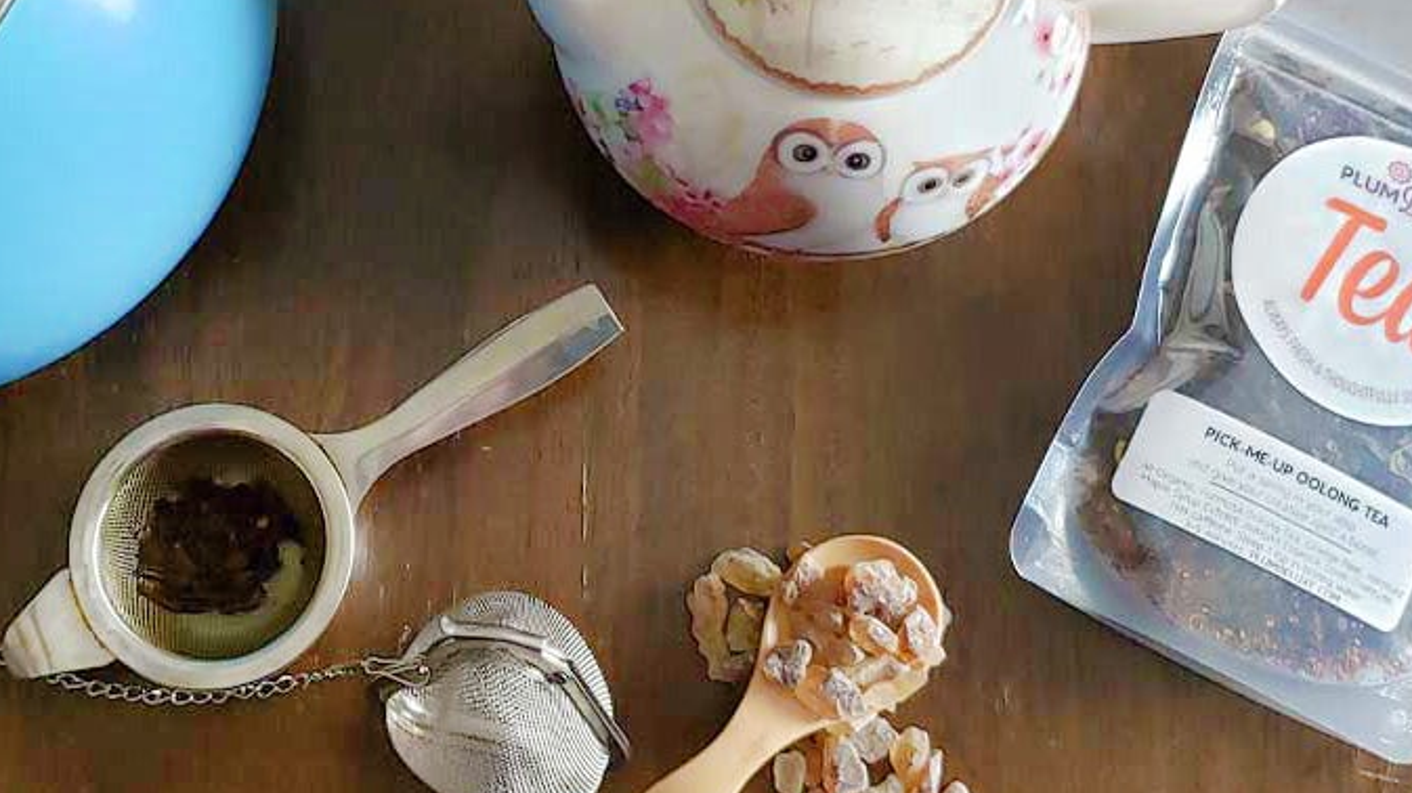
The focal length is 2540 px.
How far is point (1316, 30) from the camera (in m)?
0.56
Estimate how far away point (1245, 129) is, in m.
0.56
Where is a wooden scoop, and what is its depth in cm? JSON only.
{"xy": [768, 718], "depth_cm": 52.2}
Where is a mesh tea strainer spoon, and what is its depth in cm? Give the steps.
Pixel: (261, 510)
Endpoints: (9, 661), (609, 309)
Apparent size = sqrt((609 - 9)^2 + (661 - 309)^2) = 696 px
Actual size ≈ 14.4 cm
Distance = focal length * actual size / apparent size = 2540 * 14.4 / 696 = 52.6 cm
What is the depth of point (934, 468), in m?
0.54
